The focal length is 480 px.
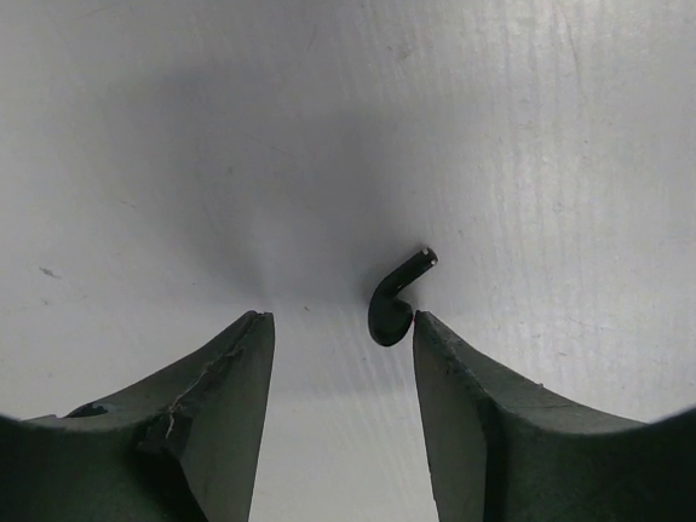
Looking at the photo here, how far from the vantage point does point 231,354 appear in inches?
4.07

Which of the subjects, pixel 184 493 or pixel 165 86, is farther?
pixel 165 86

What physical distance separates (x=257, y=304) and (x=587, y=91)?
0.11 meters

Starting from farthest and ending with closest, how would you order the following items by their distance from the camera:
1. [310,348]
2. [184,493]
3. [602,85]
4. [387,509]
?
[387,509], [310,348], [602,85], [184,493]

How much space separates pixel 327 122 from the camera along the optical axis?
5.01 inches

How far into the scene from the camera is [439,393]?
103 mm

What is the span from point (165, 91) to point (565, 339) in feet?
0.47

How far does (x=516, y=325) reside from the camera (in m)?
0.15

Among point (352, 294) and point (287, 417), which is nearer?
point (352, 294)

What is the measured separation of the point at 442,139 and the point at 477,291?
5.0 centimetres

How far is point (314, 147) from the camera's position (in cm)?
13.1

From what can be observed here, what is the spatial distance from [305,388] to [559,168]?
11.3cm

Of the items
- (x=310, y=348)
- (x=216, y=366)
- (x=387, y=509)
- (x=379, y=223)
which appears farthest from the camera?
(x=387, y=509)

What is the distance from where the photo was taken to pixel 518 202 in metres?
0.13

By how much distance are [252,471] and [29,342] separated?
0.373ft

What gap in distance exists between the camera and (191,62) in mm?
122

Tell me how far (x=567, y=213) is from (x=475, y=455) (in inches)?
3.35

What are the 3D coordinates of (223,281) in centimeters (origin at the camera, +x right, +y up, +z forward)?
(-4.1, -0.7, 15.5)

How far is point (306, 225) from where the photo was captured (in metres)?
0.14

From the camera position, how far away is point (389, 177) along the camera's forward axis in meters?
0.13

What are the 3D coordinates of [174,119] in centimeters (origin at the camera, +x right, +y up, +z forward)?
(-4.8, 3.9, 13.0)

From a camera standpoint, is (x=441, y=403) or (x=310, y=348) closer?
(x=441, y=403)

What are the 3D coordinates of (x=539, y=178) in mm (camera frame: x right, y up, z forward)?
(52, 23, 130)
